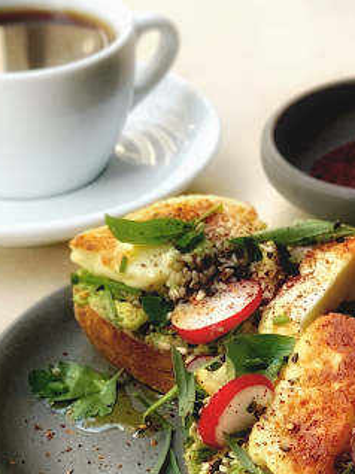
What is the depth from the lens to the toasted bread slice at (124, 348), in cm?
67.3
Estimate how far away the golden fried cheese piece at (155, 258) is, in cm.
68.0
